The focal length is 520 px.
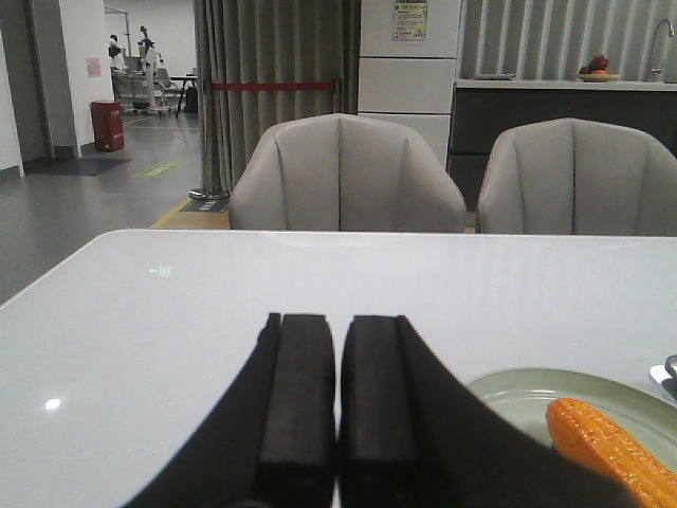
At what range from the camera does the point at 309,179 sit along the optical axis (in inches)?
44.54

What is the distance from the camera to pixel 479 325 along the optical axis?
57.2 cm

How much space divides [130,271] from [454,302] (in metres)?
0.429

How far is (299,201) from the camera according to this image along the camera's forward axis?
1126 millimetres

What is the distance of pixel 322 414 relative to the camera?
8.2cm

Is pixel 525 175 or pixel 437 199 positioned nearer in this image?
pixel 437 199

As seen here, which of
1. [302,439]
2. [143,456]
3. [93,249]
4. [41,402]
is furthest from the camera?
[93,249]

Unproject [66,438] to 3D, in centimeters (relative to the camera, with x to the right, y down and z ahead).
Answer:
(-20.6, 15.7, 39.4)

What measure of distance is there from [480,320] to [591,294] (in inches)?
6.79

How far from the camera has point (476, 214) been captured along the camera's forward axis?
110.1 centimetres

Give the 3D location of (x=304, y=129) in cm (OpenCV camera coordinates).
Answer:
(-7.7, -22.2, 114.0)

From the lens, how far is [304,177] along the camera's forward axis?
1127 mm

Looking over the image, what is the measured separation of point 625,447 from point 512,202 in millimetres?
836

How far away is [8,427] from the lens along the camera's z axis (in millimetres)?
405

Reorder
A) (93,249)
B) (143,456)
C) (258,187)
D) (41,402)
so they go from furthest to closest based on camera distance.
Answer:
(258,187), (93,249), (41,402), (143,456)

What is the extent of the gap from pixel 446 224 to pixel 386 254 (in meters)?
0.326

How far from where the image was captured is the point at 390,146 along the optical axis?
1.138 meters

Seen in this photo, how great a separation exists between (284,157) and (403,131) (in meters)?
0.275

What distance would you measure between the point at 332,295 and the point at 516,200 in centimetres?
64.8

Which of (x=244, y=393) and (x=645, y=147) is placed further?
(x=645, y=147)

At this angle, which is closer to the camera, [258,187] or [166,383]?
[166,383]

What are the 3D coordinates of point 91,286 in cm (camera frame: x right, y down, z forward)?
(-31.0, 7.0, 65.3)

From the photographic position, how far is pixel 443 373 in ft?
0.296
